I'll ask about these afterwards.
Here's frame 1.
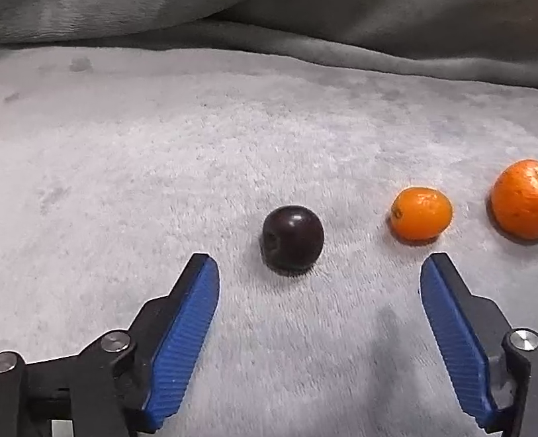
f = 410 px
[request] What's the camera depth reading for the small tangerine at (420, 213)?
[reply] 164 mm.
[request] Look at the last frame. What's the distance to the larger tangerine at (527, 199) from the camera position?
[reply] 166 mm.
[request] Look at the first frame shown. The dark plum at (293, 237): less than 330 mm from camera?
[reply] Yes.
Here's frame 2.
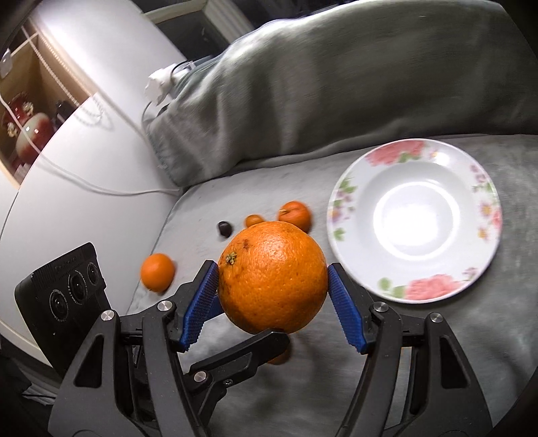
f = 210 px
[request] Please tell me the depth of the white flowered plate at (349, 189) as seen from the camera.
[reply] 215 mm.
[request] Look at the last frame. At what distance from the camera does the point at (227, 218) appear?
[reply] 352 mm.
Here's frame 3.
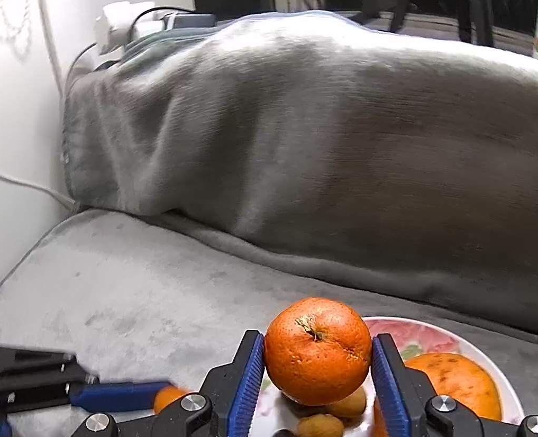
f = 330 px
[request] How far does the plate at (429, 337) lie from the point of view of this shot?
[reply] 185 mm.
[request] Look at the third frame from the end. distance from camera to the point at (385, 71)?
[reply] 257 mm.
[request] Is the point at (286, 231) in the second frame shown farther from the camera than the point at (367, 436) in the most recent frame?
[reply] No.
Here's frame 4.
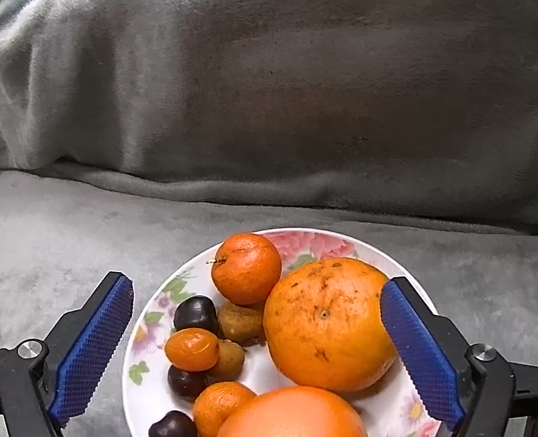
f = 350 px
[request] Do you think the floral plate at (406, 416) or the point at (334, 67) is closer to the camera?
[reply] The floral plate at (406, 416).
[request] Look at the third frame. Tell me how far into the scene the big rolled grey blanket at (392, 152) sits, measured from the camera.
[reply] 186 mm.
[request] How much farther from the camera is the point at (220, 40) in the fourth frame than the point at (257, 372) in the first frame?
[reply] 44 mm.
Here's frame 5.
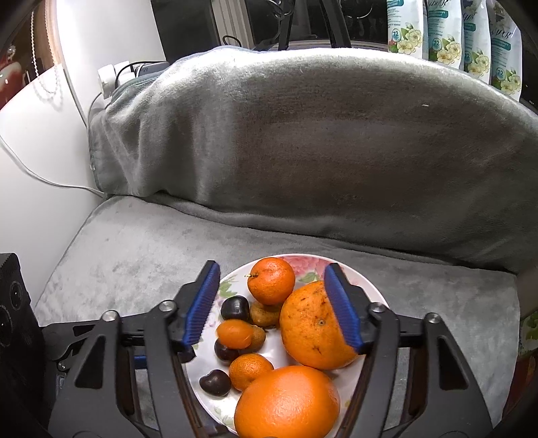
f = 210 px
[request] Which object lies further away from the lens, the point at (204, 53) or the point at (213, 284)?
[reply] The point at (204, 53).
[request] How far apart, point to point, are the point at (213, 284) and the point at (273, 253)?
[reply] 139 mm.
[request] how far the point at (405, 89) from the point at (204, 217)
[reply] 297 mm.
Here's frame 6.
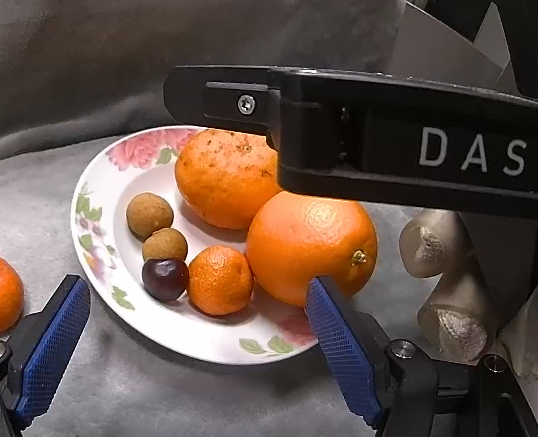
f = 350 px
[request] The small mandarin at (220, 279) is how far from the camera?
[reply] 173 mm.
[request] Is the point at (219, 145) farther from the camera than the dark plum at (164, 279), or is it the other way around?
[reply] The point at (219, 145).
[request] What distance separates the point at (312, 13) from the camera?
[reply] 302 mm.
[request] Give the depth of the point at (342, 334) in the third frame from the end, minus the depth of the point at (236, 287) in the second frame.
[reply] 45 mm.
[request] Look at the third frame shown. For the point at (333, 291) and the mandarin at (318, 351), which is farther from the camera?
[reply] The point at (333, 291).
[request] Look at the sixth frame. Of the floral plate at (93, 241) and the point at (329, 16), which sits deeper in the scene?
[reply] The point at (329, 16).
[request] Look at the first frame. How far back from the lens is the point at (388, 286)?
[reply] 161 mm.
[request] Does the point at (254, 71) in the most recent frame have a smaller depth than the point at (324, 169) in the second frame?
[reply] Yes.
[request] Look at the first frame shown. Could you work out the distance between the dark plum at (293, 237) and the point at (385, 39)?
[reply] 178 mm.
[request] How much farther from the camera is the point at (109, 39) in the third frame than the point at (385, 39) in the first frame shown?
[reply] 44 mm.
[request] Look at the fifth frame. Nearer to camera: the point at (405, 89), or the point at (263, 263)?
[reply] The point at (405, 89).
